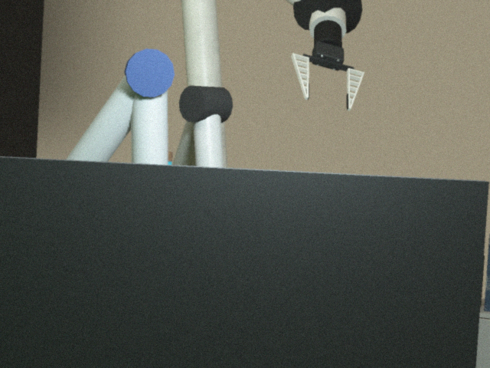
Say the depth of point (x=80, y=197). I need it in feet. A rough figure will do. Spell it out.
Six feet.
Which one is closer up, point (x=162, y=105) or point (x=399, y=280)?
Point (x=399, y=280).
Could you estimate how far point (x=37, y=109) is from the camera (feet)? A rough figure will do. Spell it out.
Twenty-six feet.
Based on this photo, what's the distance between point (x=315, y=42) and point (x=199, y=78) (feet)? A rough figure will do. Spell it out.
One foot.
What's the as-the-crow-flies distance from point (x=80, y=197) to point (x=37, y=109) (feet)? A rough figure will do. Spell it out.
Twenty feet.
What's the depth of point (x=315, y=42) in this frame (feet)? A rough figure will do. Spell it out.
Nine feet.
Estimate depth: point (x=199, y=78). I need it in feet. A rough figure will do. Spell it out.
Ten feet.
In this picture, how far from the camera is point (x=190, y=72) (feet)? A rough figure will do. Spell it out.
Ten feet.
